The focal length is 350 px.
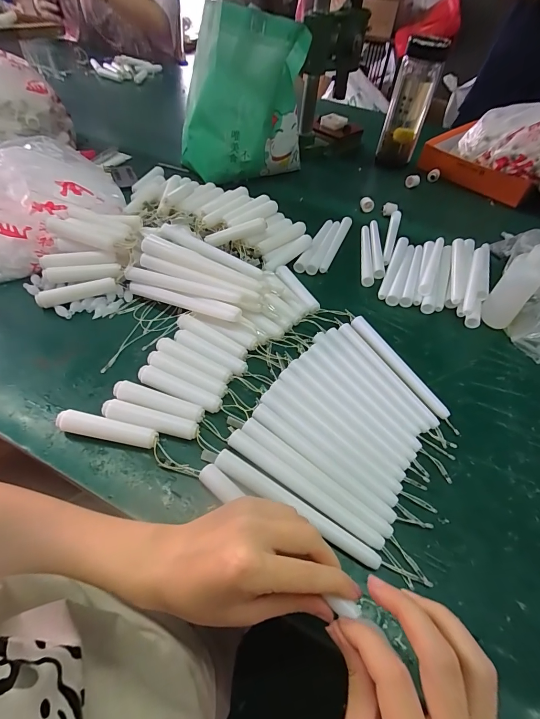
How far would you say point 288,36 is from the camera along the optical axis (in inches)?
19.70

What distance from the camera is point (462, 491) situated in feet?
1.02

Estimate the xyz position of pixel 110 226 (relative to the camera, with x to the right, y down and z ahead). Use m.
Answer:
(-0.214, -0.179, 0.466)

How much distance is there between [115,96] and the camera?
3.485ft

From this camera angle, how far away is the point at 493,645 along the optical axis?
240 mm

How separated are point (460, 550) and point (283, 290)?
1.063ft

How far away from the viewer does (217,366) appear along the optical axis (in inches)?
14.55

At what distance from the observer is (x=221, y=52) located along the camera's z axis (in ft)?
1.77

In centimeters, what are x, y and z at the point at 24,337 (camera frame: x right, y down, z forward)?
(-28.8, -2.6, 40.7)

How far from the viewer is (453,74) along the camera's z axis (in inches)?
65.08

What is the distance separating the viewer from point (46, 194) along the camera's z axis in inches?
18.15

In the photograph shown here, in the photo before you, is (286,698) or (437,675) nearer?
(437,675)

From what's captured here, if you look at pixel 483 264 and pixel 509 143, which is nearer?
pixel 483 264

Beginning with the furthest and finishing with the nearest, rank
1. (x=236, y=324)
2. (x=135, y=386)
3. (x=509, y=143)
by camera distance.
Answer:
1. (x=509, y=143)
2. (x=236, y=324)
3. (x=135, y=386)

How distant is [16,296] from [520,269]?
0.62 metres

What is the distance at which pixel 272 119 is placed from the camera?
59.5 cm

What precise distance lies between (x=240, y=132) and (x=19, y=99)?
0.38 meters

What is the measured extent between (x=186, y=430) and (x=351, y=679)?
21.2 cm

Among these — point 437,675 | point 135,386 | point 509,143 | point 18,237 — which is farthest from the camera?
point 509,143

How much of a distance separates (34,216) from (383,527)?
56.2 cm

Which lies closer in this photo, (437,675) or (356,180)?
(437,675)

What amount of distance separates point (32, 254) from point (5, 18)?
731 mm

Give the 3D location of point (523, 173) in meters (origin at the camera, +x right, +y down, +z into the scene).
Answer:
(0.453, -0.334, 0.622)
